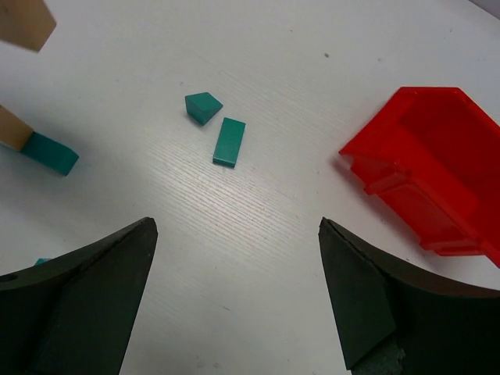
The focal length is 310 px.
How far is the red bin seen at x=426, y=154 from where the picture was taken? Tell me briefly.
I'd say 38.0 centimeters.
sideways move needed to align with the red bin? Tell me briefly.
Should be 22.5 centimeters right.
Looking at the gripper, is the teal-green block seen at x=201, y=105 off to its left or its right? Tell me briefly.
Left!
To get my fingers lined up with the teal slab seen at x=226, y=151, which way and how far do I move sideways? Tell me briefly.
My estimate is 2.0 centimeters left.
Identify whether the tan block seen at x=26, y=19 is left or right of the gripper in the image. Tell me briefly.
Going by the photo, left.
